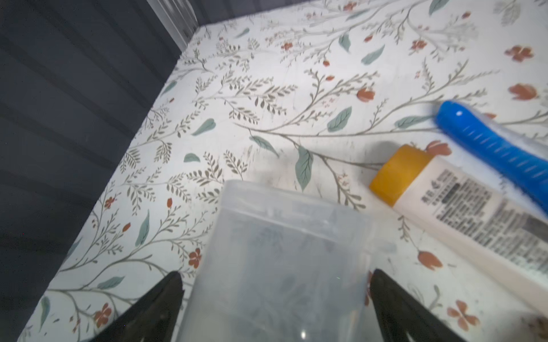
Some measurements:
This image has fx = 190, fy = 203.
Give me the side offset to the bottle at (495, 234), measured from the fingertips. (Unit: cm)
11.0 cm to the right or so.
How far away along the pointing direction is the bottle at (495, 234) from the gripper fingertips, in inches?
0.3 in ahead.
